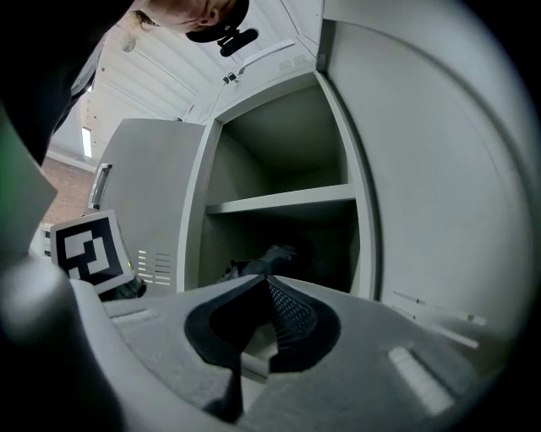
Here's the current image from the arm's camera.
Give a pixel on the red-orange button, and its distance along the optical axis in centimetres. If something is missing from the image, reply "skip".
skip
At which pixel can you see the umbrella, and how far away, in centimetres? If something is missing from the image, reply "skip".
skip
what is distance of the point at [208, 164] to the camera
about 23.9cm
